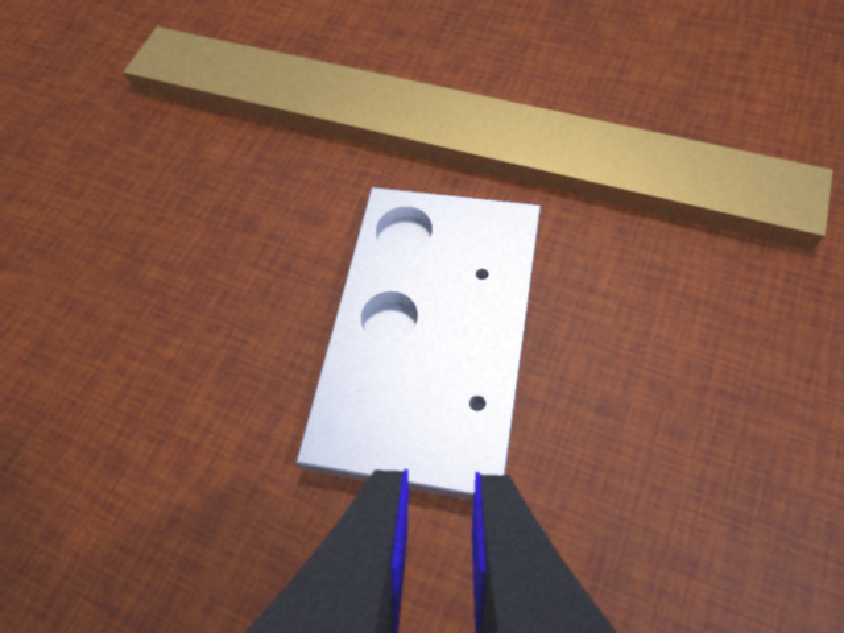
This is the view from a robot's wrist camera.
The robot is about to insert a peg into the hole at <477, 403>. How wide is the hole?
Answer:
0.2 inches
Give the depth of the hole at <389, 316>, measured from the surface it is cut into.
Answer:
0.3 inches
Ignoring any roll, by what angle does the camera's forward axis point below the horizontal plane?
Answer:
63°
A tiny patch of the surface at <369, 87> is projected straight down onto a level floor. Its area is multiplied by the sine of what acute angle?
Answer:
90°
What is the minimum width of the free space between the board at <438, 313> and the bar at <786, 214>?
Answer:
0.6 inches
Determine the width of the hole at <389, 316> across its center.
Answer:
0.7 inches
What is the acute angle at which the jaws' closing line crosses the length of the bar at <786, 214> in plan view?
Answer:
18°
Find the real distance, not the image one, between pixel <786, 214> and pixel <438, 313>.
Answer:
4.5 inches
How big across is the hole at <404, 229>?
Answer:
0.7 inches
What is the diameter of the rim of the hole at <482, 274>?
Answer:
0.2 inches
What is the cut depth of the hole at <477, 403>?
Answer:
0.3 inches
